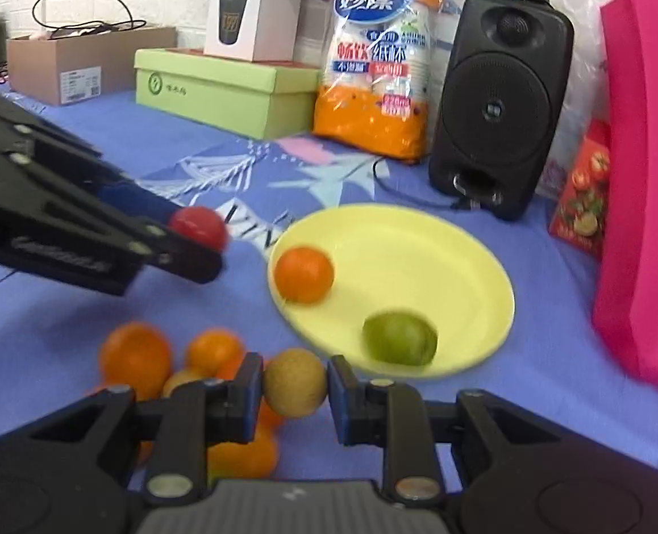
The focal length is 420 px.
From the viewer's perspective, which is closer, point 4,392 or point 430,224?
point 4,392

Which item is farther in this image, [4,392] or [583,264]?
[583,264]

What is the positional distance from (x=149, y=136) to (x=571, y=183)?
1.616 feet

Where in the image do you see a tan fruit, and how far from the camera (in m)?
[294, 382], 0.127 m

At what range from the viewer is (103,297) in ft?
0.844

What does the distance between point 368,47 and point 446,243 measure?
27.3cm

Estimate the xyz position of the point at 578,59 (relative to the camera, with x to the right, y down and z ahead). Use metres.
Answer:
(0.310, -0.248, 0.403)

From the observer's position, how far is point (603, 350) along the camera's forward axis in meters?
0.286

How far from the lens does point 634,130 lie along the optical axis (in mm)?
280

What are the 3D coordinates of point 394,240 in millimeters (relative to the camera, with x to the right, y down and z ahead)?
(57, -23, 365)

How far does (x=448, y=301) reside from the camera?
0.310 metres

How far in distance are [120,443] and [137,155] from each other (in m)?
0.430

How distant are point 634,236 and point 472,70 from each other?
0.741 feet

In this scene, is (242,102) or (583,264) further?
(242,102)

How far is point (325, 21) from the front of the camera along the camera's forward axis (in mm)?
548

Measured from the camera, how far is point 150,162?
0.422 meters

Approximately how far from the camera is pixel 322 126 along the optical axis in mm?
514

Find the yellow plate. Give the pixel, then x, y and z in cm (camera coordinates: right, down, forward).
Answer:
[408, 261], at (6.5, -0.4, 34.2)

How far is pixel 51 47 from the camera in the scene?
50.8 cm
